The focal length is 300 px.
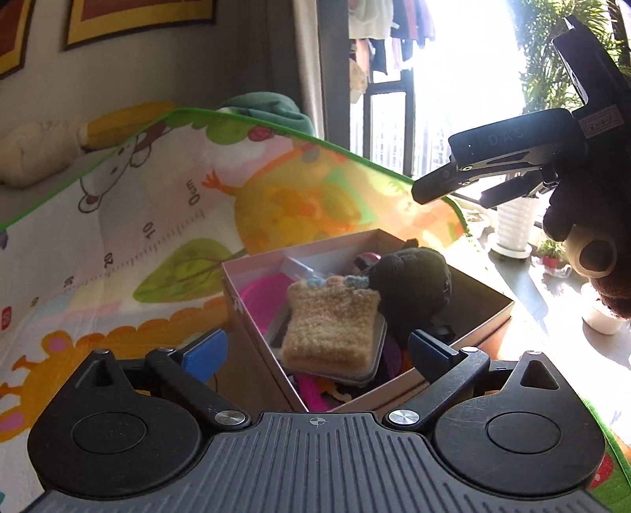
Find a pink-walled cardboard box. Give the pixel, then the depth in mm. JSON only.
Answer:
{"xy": [252, 276], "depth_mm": 299}

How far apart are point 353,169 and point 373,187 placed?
0.148 feet

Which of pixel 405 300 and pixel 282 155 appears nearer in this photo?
pixel 405 300

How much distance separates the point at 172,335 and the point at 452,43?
2580mm

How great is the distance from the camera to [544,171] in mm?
155

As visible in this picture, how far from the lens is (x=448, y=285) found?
22.4cm

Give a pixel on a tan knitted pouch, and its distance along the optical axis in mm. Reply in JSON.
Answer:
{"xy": [331, 324], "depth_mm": 209}

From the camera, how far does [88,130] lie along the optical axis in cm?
70.7

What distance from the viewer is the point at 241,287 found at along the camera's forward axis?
0.29 metres

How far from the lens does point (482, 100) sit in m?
1.83

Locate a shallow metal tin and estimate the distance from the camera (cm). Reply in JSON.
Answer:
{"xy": [373, 365], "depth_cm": 18.8}

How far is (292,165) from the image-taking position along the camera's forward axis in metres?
0.46

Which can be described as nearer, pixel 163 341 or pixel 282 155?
pixel 163 341

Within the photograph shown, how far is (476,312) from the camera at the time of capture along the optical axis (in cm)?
24.6

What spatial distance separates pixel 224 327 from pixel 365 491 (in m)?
0.28

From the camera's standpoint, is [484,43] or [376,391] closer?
[376,391]

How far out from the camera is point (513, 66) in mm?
1282

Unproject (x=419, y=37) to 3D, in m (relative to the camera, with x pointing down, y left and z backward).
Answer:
(-1.579, -0.729, -1.557)

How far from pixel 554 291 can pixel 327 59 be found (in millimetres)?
1657

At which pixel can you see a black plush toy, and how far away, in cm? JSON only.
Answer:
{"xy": [414, 280], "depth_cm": 22.4}

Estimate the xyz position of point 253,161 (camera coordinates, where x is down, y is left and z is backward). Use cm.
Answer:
(-16.3, 10.2, -46.0)
